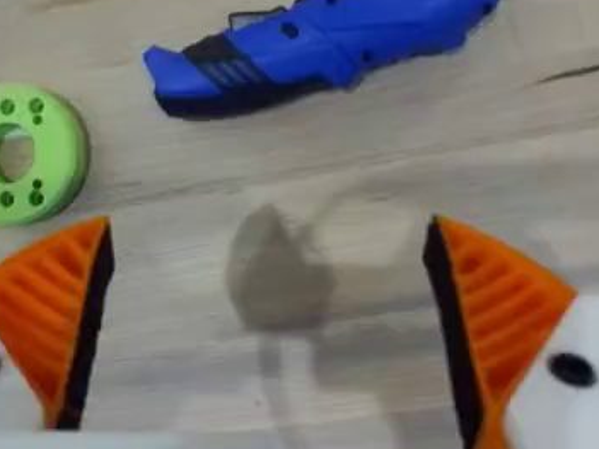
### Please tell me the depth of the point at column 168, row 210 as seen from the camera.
Roughly 38.8 cm.

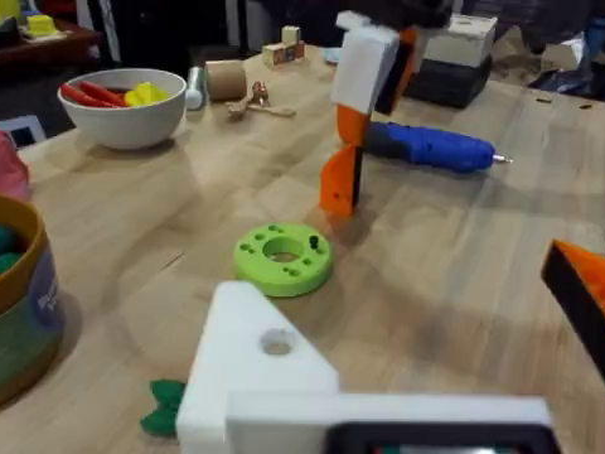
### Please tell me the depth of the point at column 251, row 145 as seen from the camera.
Roughly 63.9 cm.

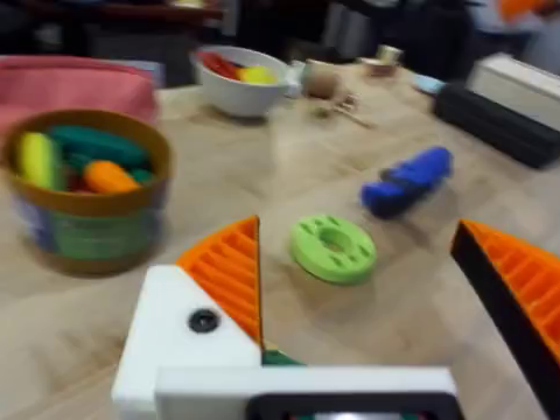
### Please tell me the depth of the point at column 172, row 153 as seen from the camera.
Roughly 37.6 cm.

